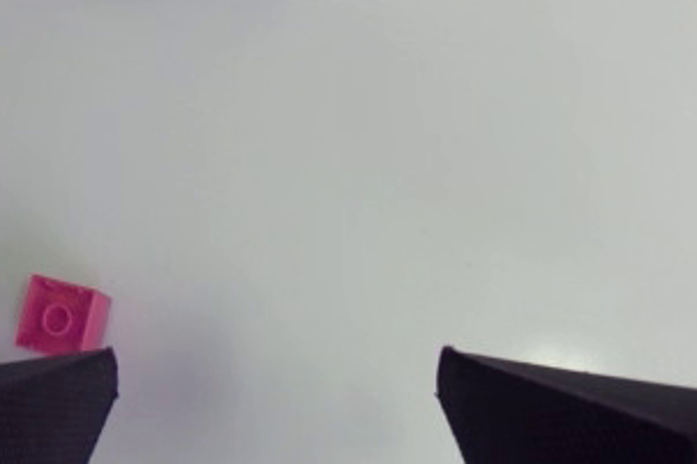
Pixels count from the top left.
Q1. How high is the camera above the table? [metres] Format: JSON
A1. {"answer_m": 0.220}

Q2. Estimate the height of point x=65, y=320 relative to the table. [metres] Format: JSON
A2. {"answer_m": 0.016}

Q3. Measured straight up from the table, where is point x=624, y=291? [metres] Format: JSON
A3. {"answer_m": 0.000}

